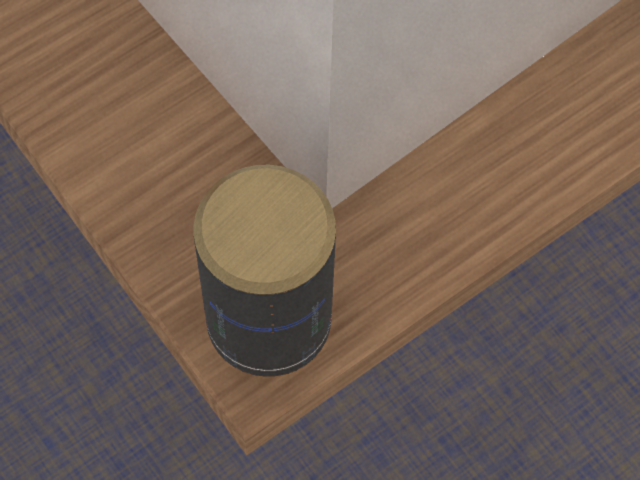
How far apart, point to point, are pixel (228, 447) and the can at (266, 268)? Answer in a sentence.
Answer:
The straight-line distance between pixel (228, 447) and the can at (266, 268) is 31.3 inches.
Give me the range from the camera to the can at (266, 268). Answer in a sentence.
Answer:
From the lens, the can at (266, 268) is about 28.7 inches away.
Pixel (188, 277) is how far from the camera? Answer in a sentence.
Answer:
The estimated depth of pixel (188, 277) from the camera is 33.9 inches.
